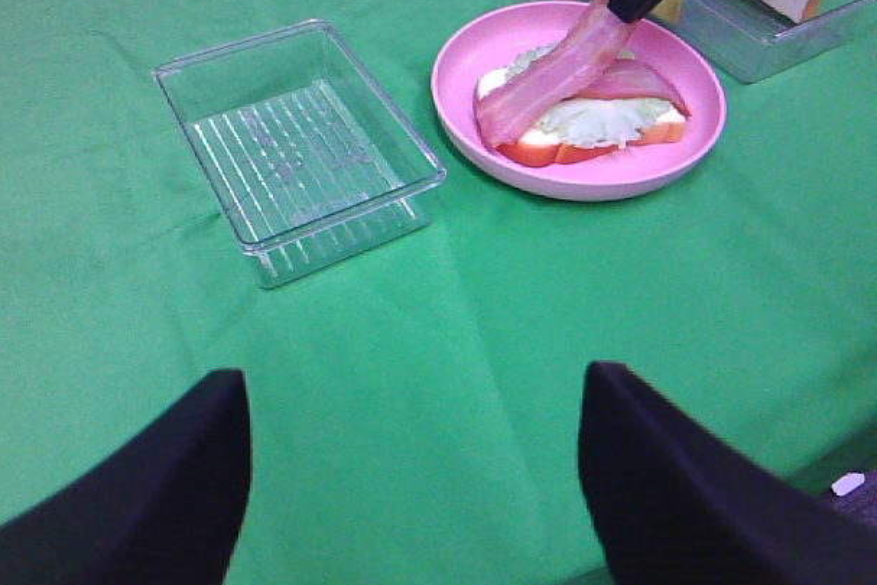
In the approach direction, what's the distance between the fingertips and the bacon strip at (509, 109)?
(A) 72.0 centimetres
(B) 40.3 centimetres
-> B
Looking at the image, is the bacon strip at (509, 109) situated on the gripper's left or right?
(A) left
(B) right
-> B
